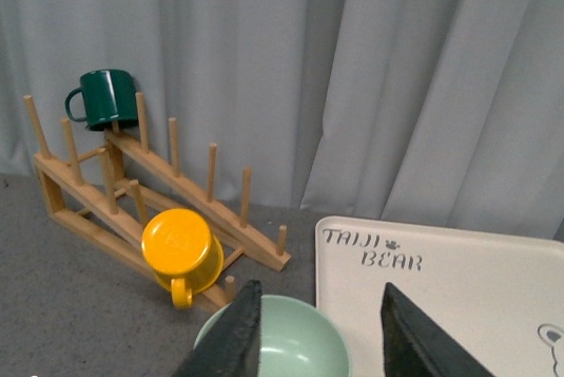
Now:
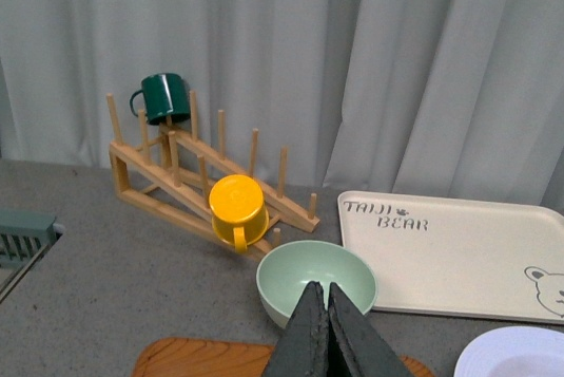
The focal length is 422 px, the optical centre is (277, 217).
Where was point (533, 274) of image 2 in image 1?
[549, 334]
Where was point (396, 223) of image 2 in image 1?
[384, 260]
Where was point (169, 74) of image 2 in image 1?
[114, 71]
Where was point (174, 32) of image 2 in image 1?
[119, 18]
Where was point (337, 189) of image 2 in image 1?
[317, 212]
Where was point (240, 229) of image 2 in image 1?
[181, 281]
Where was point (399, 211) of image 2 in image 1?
[388, 244]
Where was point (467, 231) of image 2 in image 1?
[469, 272]
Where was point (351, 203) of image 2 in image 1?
[332, 231]
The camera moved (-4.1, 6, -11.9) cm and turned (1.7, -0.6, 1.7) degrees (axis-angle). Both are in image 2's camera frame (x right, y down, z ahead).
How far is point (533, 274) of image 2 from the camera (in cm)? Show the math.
Match in image 1: (549, 334)
Lens distortion: small
Without the rotation = (549, 334) rotated by (-1.7, 0.6, -1.7) degrees = (561, 340)
Parallax in y = 340 − 274 = 66 px
Pixels from centre = 340 − 217 = 123 px
Depth = (focal length × move down − pixels from centre × move ahead) / parallax = (422 × 6 − 123 × (-11.9)) / 66 = (2532 − (-1463.7)) / 66 = 3995.7 / 66 = 60.5 cm
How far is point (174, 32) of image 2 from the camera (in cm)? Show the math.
Match in image 1: (119, 18)
Lens distortion: small
Without the rotation = (119, 18) rotated by (-1.7, 0.6, -1.7) degrees = (121, 38)
Parallax in x = 121 − 174 = -53 px
Pixels from centre = 121 − 277 = -156 px
Depth = (focal length × move right − pixels from centre × move ahead) / parallax = (422 × (-4.1) − (-156) × (-11.9)) / (-53) = (-1730.2 − 1856.4) / (-53) = -3586.6 / (-53) = 67.7 cm
